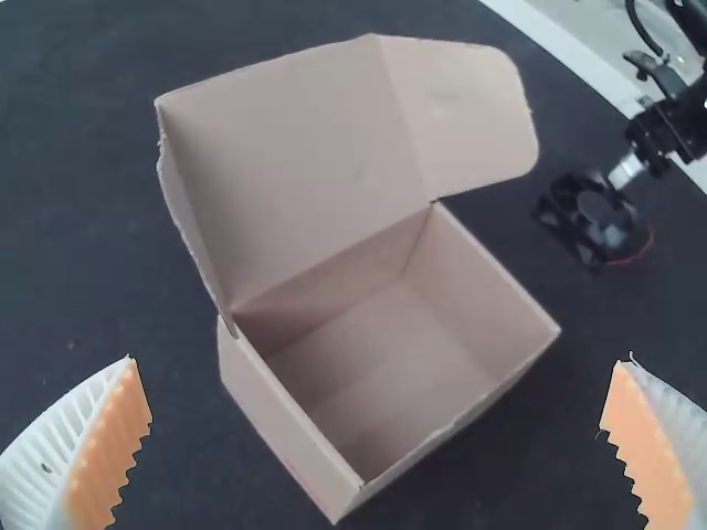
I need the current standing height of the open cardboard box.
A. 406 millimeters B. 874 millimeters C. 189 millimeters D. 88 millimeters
C. 189 millimeters
